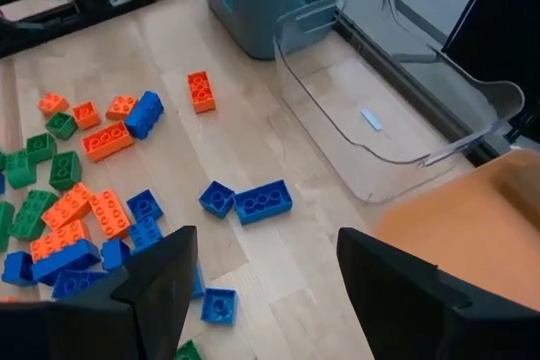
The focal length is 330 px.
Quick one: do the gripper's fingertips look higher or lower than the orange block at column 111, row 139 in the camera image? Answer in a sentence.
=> In the camera image, the gripper's fingertips appear lower than the orange block at column 111, row 139.
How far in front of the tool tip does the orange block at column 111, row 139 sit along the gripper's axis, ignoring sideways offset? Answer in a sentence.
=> Depth-wise, along the approach, the orange block at column 111, row 139 lies in front of the fingers by 34.8 cm.
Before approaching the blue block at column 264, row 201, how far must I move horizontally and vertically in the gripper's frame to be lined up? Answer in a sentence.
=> The alignment correction needed for the blue block at column 264, row 201 in the tool frame is 1.7 cm to the right and 10.3 cm down.
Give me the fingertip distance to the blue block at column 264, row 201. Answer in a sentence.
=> The gap between the jaw tips and the blue block at column 264, row 201 is about 28.0 cm.
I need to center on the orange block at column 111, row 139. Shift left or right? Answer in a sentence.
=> The orange block at column 111, row 139 is positioned to the gripper's left.
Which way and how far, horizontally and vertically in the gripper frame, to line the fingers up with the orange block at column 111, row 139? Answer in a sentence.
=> Aligning the claw with the orange block at column 111, row 139 in the gripper's frame takes 19.2 cm to the left and 4.8 cm down.
